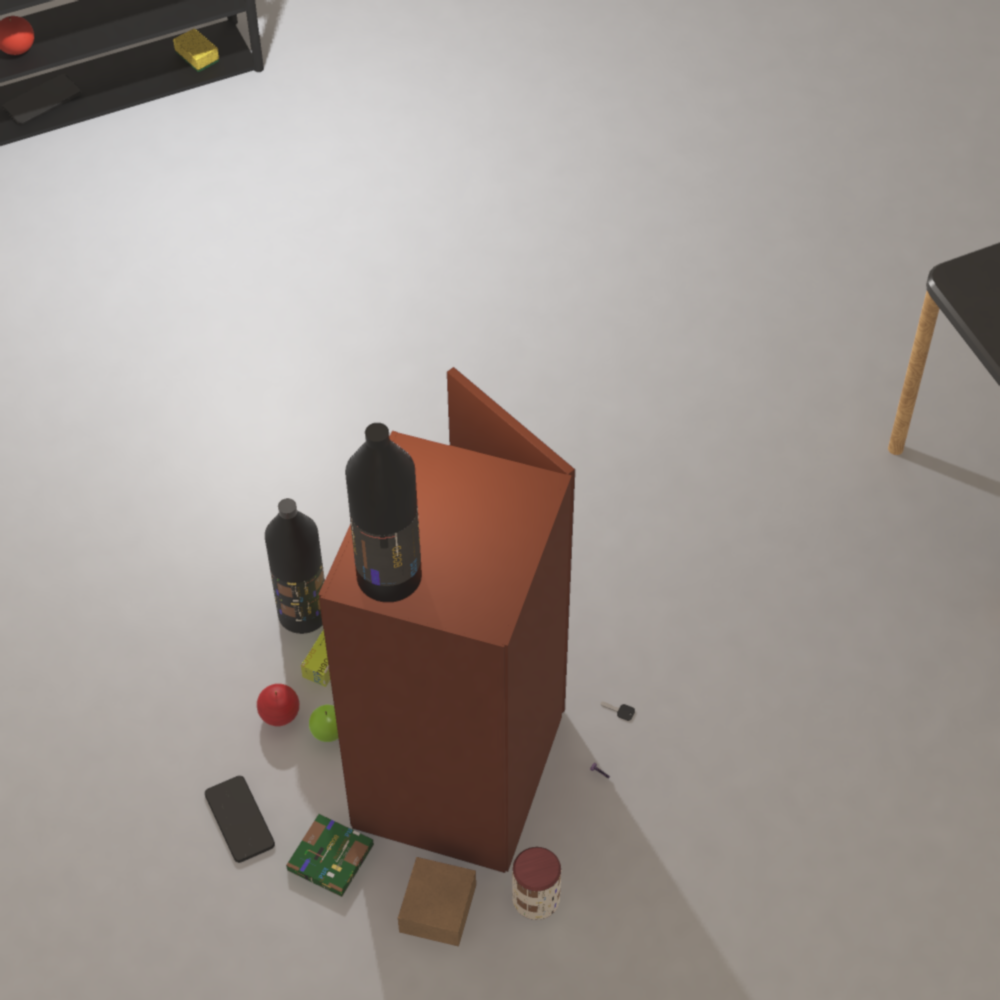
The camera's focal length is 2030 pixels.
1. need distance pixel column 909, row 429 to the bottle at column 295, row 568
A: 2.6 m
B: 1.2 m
B
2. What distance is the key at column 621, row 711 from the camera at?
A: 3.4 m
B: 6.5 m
A
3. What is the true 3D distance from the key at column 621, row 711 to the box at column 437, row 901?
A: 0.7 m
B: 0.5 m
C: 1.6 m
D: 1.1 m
B
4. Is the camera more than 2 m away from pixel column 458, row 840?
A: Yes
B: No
A
